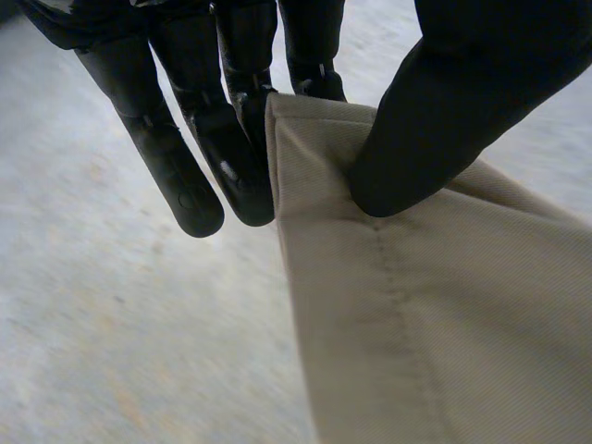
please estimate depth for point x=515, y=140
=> 66.5 cm or so.
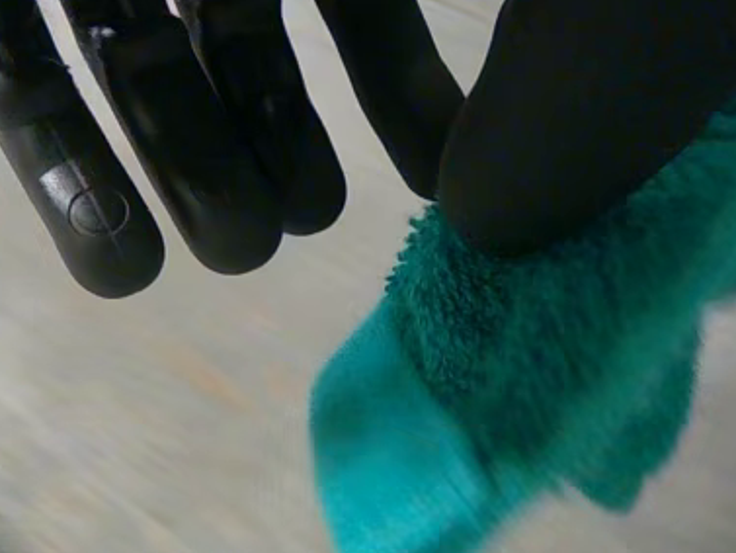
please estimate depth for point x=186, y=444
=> 58.0 cm or so.
